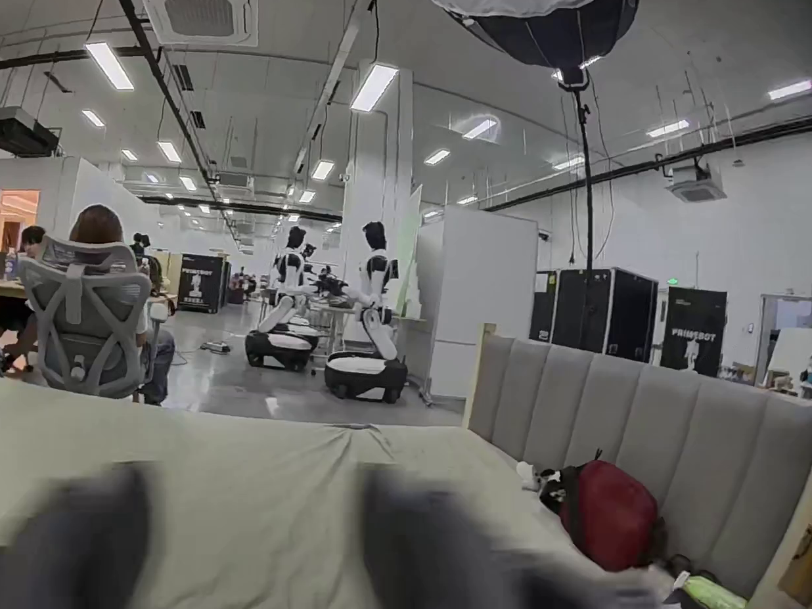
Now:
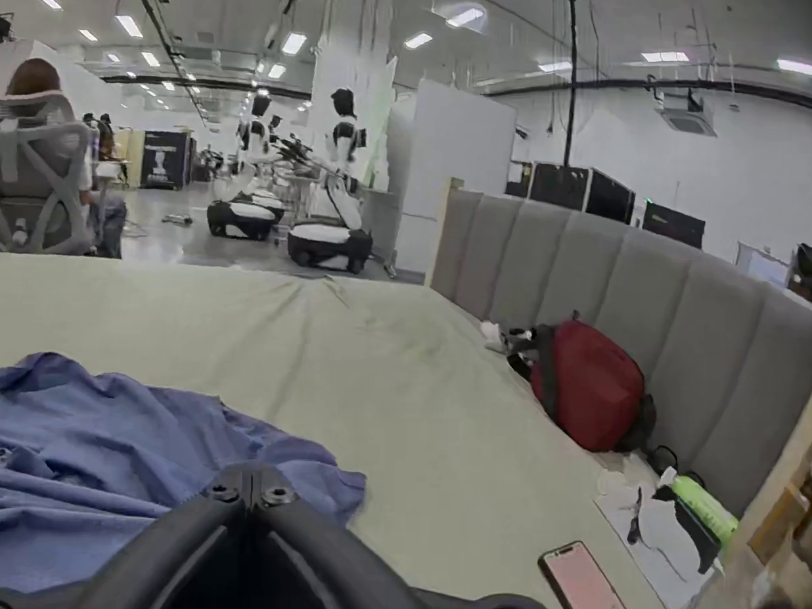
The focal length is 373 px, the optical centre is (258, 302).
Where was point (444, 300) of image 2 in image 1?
[482, 441]
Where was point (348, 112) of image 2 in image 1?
[380, 244]
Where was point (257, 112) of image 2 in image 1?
[293, 244]
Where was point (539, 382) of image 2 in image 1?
[568, 515]
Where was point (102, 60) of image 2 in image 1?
[141, 179]
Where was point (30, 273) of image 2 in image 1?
[97, 420]
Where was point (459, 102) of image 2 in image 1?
[484, 224]
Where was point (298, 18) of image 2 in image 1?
[325, 144]
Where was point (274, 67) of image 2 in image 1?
[304, 192]
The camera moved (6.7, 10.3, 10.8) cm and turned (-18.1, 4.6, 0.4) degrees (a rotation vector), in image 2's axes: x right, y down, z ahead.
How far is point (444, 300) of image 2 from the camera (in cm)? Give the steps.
Same point in image 1: (482, 441)
Lens distortion: too large to triangulate
Estimated depth ≈ 103.8 cm
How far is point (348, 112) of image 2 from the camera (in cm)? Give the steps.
Same point in image 1: (380, 244)
Lens distortion: too large to triangulate
Estimated depth ≈ 276.5 cm
